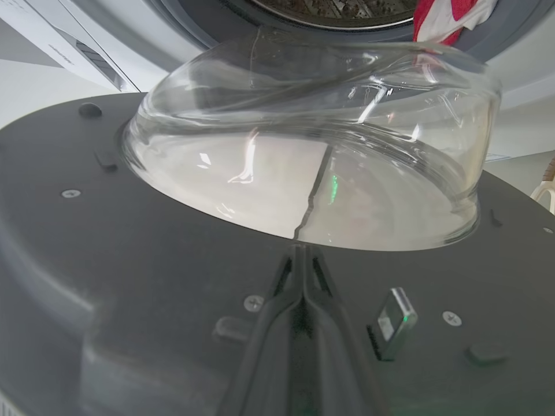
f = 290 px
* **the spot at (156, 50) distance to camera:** 314 mm
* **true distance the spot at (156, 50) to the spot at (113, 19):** 48 mm
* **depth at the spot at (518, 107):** 302 mm
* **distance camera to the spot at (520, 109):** 304 mm
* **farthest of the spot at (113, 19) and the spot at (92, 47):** The spot at (92, 47)
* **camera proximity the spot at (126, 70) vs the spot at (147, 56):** The spot at (147, 56)
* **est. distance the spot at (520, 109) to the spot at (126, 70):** 491 mm
